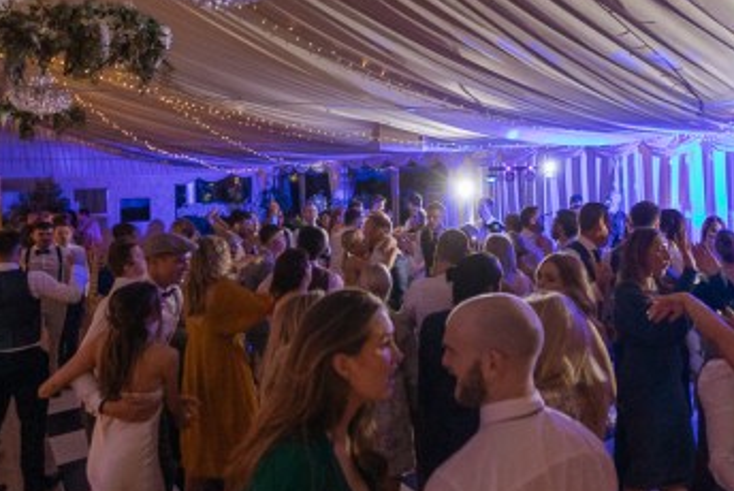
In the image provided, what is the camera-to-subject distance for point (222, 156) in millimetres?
13368

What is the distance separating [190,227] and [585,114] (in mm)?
3523

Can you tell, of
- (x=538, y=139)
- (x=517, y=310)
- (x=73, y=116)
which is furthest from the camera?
(x=538, y=139)

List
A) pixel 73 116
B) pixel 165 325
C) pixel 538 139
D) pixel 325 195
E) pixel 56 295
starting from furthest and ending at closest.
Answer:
pixel 325 195 → pixel 538 139 → pixel 73 116 → pixel 56 295 → pixel 165 325

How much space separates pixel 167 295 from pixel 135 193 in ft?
43.2

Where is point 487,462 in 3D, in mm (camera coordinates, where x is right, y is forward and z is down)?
(212, 1122, 370)

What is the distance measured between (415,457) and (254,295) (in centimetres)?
110

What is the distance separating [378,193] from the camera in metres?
17.5

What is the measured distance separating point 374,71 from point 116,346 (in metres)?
3.09

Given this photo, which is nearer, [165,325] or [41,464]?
[165,325]

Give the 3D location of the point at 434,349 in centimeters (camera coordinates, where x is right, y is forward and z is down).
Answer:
(27, 249, 39)

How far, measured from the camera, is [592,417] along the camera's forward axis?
2.03 m

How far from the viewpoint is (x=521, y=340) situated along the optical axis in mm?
1180

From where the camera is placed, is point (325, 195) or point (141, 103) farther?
point (325, 195)

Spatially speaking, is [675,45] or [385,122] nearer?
[675,45]

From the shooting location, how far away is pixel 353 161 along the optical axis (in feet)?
43.3

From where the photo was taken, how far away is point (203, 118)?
8535 millimetres

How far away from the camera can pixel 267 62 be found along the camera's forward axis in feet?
16.9

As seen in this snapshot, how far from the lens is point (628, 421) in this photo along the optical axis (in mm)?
2695

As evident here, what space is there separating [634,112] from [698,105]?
1.67 ft

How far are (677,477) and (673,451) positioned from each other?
0.12m

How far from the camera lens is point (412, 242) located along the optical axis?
6.20 metres

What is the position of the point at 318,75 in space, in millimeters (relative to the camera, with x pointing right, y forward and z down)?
(-403, 5348, -1468)
